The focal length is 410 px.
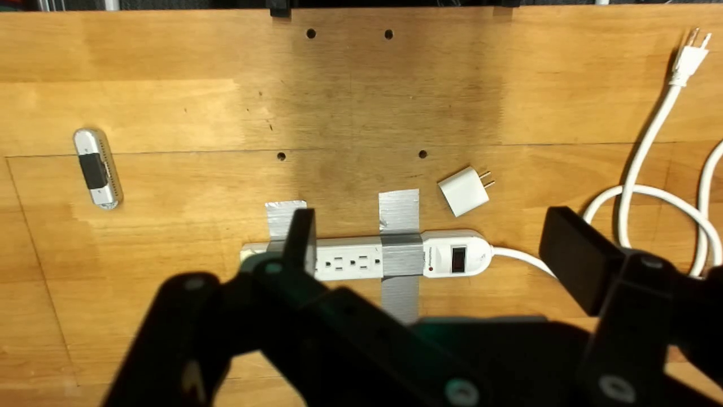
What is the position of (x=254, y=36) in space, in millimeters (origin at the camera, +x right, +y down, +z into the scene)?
(-114, -178, 435)

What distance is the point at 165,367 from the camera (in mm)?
77

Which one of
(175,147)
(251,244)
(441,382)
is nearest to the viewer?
(441,382)

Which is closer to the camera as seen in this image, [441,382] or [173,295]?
[441,382]

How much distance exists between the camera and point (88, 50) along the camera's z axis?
441mm

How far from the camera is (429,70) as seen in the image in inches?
17.49

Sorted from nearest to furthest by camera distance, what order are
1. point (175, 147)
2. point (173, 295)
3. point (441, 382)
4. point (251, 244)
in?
1. point (441, 382)
2. point (173, 295)
3. point (175, 147)
4. point (251, 244)

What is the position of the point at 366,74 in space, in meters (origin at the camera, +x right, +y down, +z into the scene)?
(0.003, -0.141, 0.445)

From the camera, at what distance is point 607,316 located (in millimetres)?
85

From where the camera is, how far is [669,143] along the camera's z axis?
0.47 metres

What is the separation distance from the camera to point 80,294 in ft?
1.72

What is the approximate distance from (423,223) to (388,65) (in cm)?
18.5

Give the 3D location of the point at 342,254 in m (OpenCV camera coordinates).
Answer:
(-0.024, 0.056, 0.477)

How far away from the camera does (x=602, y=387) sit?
67 mm

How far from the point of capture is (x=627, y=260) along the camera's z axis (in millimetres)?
114

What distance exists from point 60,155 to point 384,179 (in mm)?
371

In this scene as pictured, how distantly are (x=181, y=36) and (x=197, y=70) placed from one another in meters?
0.04

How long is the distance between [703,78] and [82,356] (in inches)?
32.41

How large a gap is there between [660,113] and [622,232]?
138mm

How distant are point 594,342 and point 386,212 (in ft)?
1.36

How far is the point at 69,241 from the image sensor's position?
1.650 feet

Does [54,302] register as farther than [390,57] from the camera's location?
Yes
